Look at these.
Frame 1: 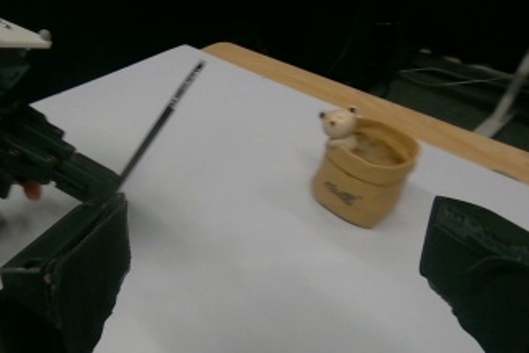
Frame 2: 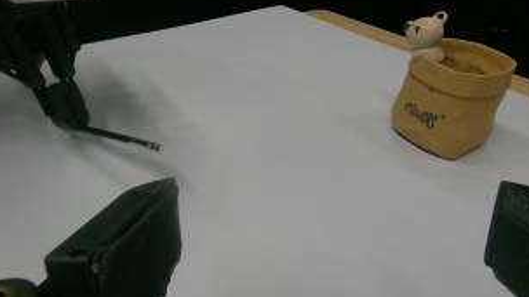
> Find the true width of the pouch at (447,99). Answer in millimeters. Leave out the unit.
75
